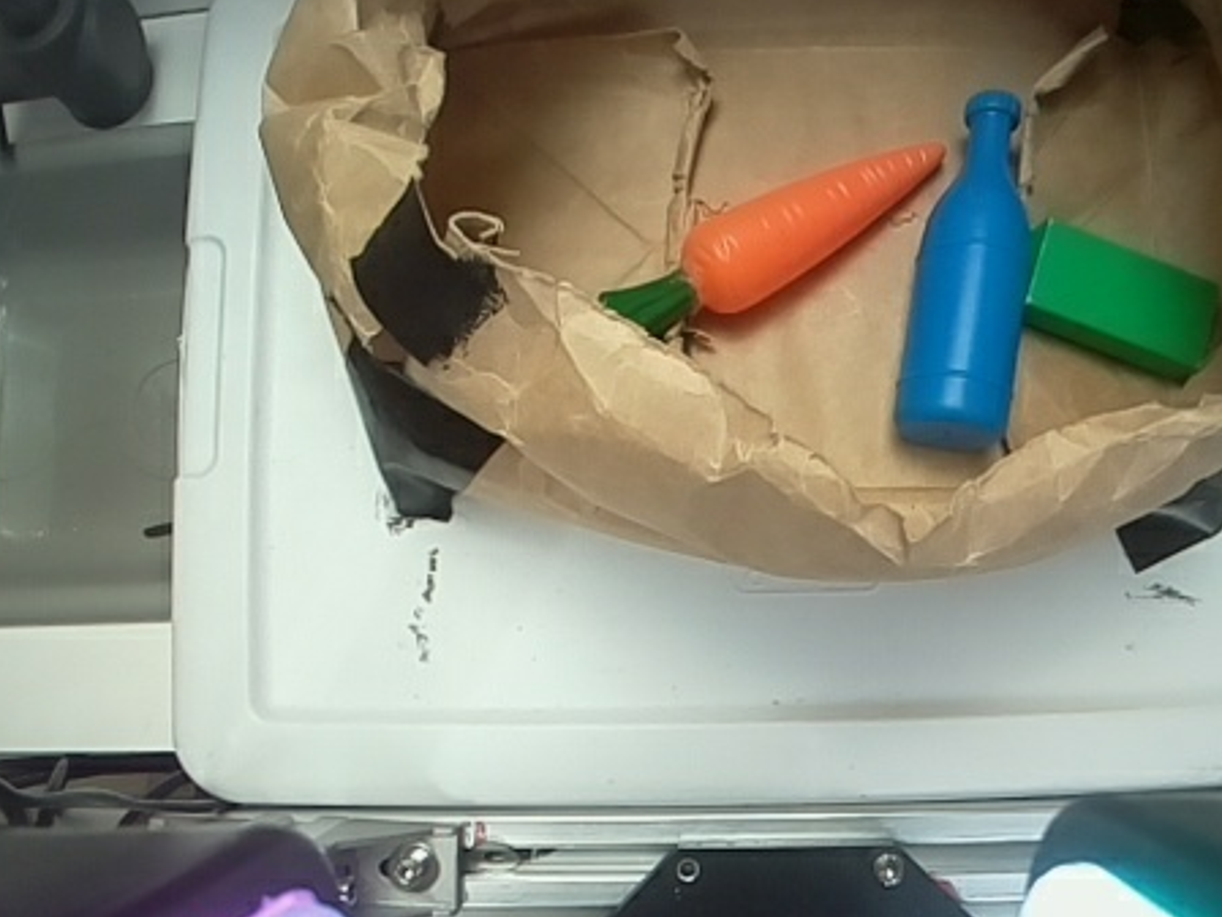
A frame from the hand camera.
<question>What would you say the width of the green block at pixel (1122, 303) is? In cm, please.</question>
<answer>3.3cm.</answer>
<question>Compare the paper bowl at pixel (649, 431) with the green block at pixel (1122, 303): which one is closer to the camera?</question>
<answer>The paper bowl.</answer>
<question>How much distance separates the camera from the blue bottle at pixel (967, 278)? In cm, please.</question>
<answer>25.8cm.</answer>
